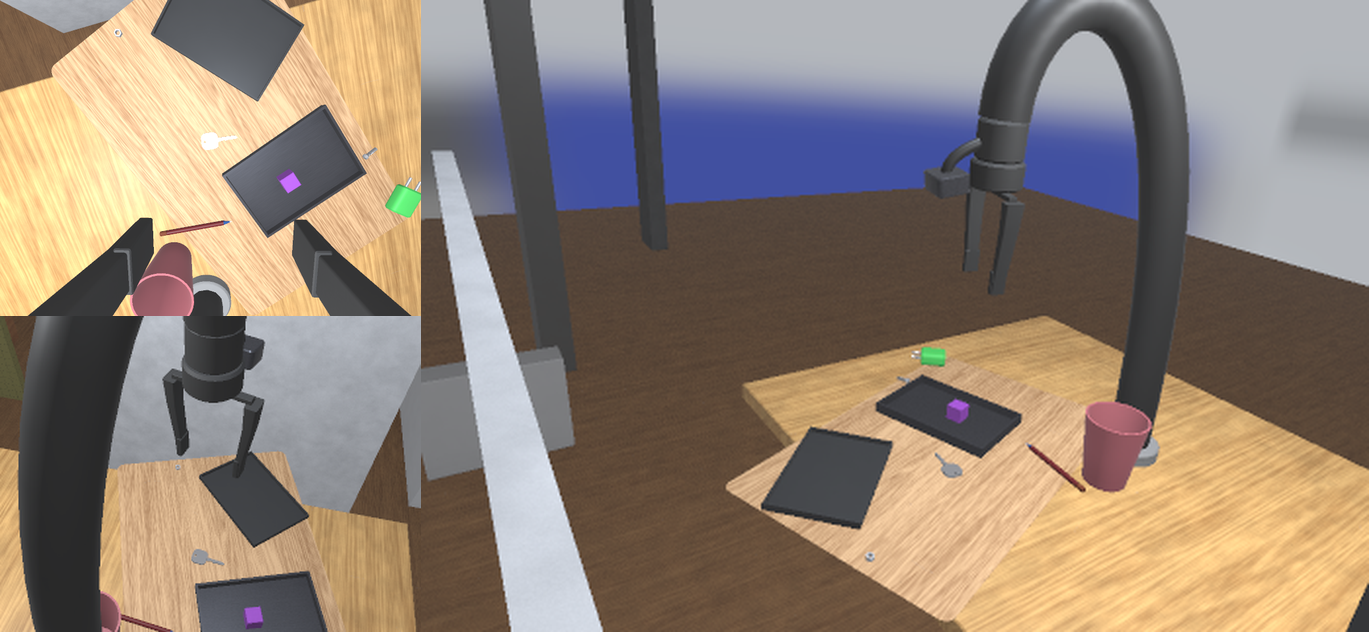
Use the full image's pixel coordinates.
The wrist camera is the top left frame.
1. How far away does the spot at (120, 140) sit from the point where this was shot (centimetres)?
39.6 centimetres
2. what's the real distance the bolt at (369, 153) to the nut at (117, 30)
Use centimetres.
43.6 centimetres
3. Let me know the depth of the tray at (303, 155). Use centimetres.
39.1 centimetres
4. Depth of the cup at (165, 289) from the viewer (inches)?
15.8 inches
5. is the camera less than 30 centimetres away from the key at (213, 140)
no
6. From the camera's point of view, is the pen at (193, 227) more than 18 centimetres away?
yes
